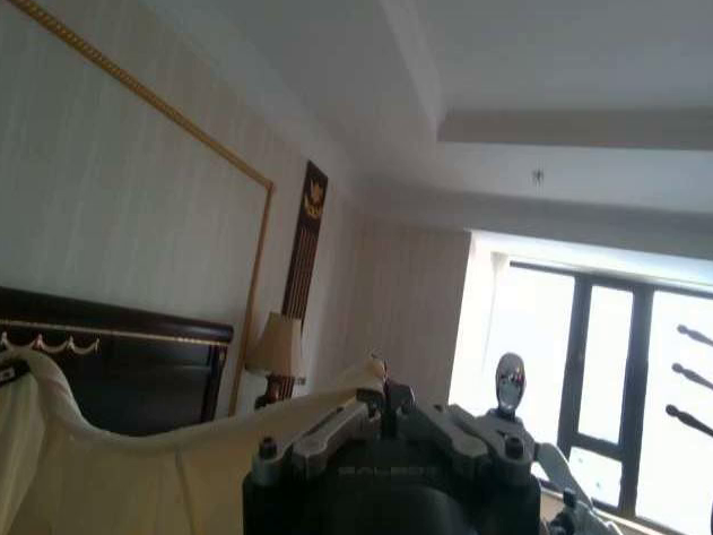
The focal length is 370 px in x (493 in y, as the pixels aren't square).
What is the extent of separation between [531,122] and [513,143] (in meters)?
0.145

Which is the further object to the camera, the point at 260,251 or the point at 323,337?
the point at 323,337

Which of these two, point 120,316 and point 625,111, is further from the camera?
point 625,111

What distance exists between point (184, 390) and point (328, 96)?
1721mm

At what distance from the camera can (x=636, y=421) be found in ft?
12.504

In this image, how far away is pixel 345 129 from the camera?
2.996m

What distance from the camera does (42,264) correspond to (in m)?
1.478

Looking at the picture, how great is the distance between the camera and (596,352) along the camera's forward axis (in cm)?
407.6

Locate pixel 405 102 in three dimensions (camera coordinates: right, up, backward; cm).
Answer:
(32.3, 82.2, -244.9)

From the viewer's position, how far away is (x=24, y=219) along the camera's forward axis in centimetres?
141.9

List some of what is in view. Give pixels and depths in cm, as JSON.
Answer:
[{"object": "table lamp", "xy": [276, 350], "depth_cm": 247.4}, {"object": "gold-trimmed wall panel", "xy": [219, 257], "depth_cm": 231.2}]

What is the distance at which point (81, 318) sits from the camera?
1.587 m

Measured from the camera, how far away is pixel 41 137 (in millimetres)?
1447

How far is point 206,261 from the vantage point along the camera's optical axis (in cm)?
221.6

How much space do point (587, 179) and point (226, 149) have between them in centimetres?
255.7

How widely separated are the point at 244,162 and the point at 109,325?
3.618 ft

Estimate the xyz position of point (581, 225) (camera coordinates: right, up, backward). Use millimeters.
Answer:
(1946, 272, -3154)

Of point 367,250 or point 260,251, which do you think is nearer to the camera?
point 260,251
